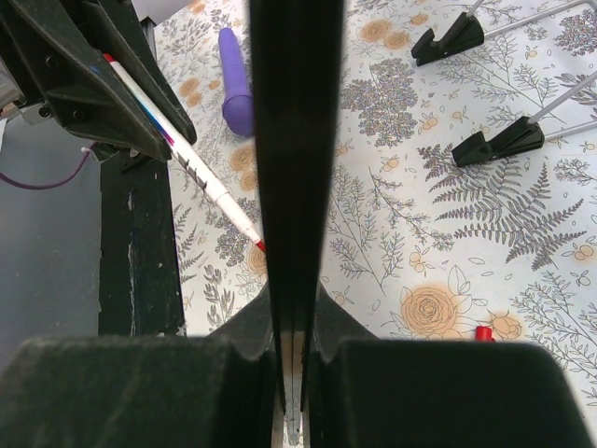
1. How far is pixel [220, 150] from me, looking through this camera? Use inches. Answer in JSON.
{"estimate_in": 19.3}
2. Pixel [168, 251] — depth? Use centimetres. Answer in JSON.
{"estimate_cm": 44.9}
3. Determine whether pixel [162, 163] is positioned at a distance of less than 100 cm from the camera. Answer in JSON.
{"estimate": true}
